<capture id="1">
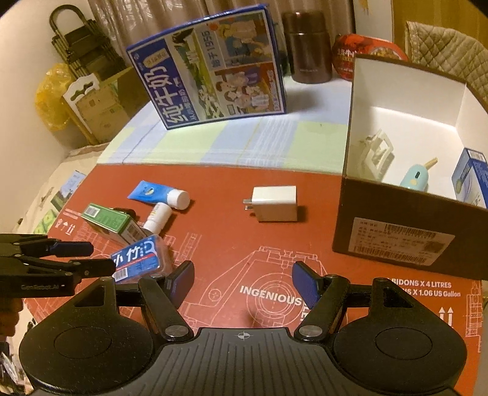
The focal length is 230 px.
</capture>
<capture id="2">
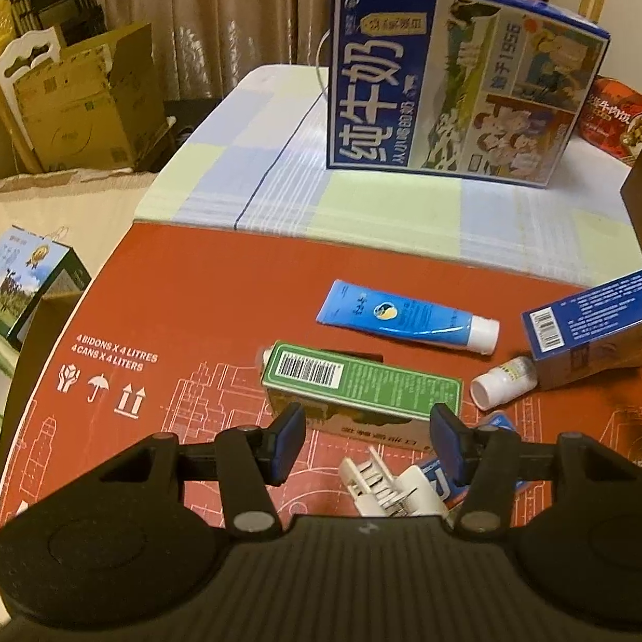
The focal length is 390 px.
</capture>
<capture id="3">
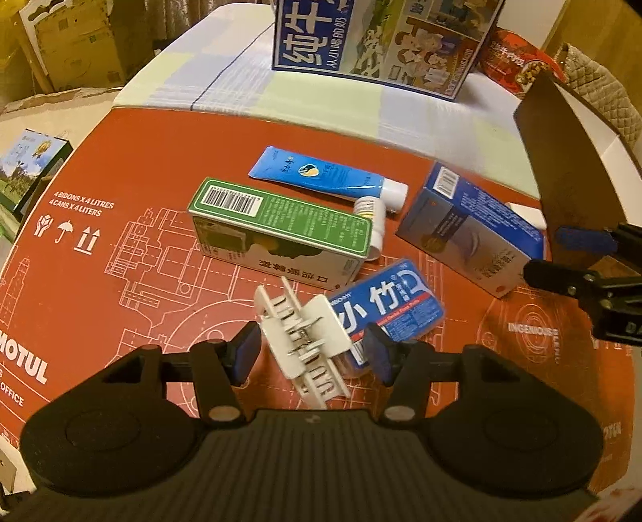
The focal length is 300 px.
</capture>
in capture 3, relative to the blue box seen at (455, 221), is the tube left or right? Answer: Left
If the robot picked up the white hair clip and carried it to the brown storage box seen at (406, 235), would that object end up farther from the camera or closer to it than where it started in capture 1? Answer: Closer
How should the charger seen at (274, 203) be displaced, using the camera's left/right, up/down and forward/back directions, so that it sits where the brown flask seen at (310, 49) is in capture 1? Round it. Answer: Right 5 inches, up 14 inches and forward 6 inches
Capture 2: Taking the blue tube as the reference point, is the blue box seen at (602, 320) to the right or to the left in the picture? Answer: Right
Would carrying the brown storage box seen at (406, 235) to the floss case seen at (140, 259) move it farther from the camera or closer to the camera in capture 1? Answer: Farther
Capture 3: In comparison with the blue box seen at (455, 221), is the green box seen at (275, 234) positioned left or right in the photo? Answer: Left
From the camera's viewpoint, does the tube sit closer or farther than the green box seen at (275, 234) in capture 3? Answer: Farther
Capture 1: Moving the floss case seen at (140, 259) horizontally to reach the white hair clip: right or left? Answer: Right
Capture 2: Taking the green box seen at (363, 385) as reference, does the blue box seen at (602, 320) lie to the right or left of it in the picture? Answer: Right
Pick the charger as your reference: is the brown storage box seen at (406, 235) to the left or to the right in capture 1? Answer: Right
